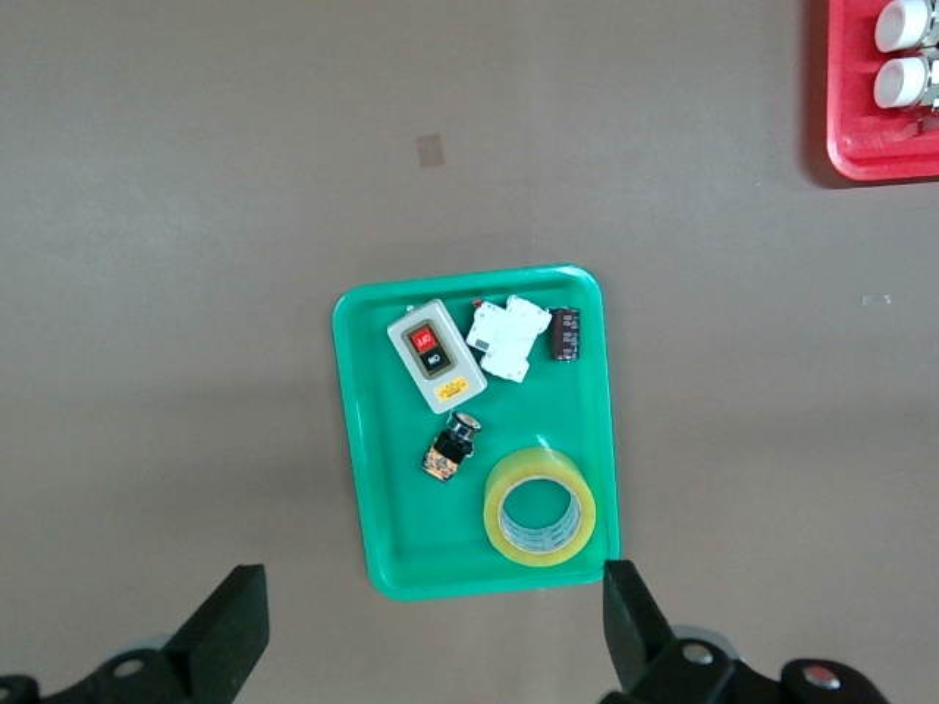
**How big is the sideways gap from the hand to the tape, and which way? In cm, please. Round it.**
8 centimeters right or so.

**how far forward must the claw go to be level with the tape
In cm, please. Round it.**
Around 40 centimeters forward.

